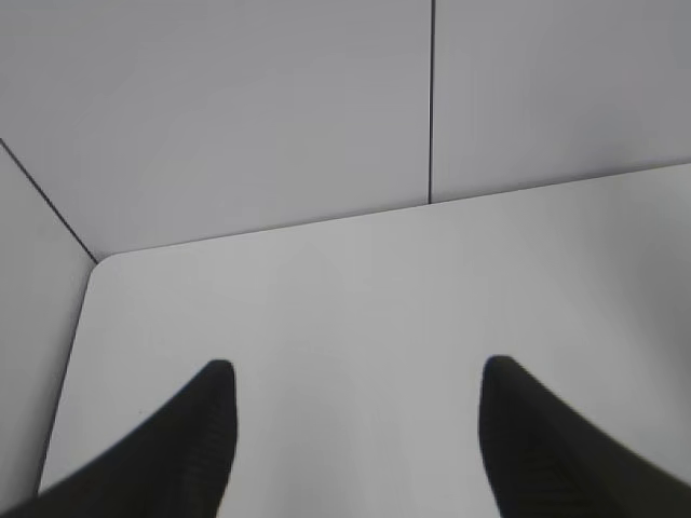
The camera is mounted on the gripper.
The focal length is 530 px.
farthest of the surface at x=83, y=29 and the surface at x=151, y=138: The surface at x=151, y=138
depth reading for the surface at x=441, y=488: 414 mm
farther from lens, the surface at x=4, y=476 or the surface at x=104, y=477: The surface at x=4, y=476
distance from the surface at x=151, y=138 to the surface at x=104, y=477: 465 mm
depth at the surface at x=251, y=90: 468 mm
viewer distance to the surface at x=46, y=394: 497 mm
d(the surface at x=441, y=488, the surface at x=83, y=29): 449 mm
